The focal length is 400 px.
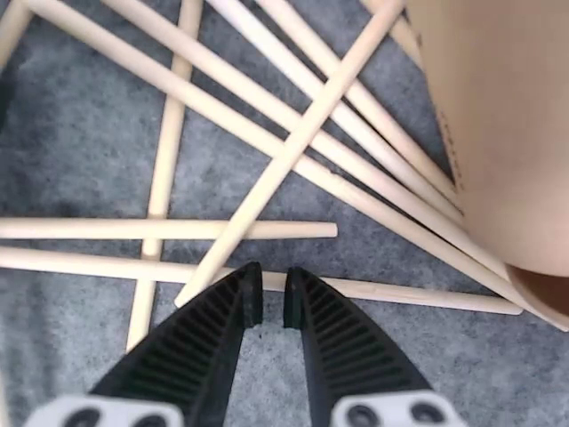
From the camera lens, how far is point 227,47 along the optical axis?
0.116 meters

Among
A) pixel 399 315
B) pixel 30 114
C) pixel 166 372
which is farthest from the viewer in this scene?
pixel 399 315

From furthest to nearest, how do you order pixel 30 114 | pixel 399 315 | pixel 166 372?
pixel 399 315
pixel 30 114
pixel 166 372

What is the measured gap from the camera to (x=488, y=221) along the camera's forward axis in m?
0.101

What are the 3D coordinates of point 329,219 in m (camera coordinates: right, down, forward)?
(0.011, 0.002, 0.129)

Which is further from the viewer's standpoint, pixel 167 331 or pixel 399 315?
pixel 399 315

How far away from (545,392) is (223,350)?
0.426ft

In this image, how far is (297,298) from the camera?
11.0 centimetres

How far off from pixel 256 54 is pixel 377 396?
3.72 inches

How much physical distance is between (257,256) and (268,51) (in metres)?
0.061

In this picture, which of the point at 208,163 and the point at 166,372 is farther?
the point at 208,163

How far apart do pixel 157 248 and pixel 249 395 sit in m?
0.059

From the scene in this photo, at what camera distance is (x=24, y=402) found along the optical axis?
128 mm

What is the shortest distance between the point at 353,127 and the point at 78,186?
0.082 meters

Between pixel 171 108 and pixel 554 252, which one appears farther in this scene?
pixel 171 108

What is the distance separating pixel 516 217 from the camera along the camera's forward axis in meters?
0.091

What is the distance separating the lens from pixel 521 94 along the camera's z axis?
7.5cm

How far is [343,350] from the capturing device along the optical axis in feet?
0.297

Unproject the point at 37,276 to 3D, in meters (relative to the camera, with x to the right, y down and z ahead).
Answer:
(-0.077, 0.019, 0.121)

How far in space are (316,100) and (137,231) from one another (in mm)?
64

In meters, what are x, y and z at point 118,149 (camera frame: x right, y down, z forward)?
(-0.051, -0.019, 0.117)

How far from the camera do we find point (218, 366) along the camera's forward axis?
0.285ft

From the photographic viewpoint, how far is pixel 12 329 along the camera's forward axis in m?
0.123
